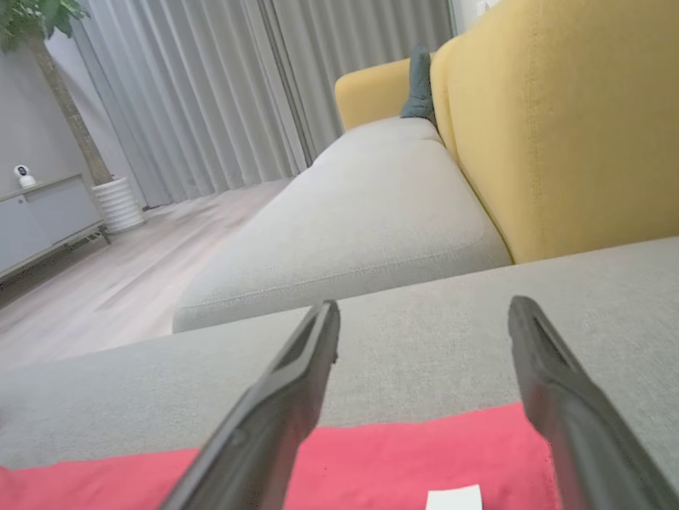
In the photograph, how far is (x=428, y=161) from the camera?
1166mm

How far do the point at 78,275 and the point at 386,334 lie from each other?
2.683m

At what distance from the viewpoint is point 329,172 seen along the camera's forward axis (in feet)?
4.267

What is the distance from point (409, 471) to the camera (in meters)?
0.209

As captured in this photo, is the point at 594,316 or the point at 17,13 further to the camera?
the point at 17,13

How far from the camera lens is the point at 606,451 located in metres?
0.059

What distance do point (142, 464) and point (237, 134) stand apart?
12.738ft

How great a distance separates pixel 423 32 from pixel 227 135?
1867mm

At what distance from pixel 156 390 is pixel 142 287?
1.798 m

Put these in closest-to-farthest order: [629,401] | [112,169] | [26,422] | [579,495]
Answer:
[579,495] → [629,401] → [26,422] → [112,169]

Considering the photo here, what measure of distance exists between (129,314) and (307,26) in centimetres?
275.7

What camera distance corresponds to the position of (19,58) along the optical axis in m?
3.300

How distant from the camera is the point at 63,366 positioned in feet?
1.743

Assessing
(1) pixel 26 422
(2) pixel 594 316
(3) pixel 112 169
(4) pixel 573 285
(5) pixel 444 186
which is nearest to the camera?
(2) pixel 594 316

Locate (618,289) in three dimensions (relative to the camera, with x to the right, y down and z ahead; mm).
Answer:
(236, 28, 320)

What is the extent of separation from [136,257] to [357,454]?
8.679 ft

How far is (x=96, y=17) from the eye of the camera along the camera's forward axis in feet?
12.372

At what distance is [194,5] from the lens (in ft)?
11.858

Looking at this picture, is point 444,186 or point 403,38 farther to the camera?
point 403,38

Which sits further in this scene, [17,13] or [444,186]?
[17,13]

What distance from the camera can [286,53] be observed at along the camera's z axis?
142.79 inches

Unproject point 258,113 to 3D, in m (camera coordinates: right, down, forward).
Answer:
(-0.671, -1.200, 3.819)

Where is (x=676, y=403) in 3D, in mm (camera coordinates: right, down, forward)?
(189, 84, 201)
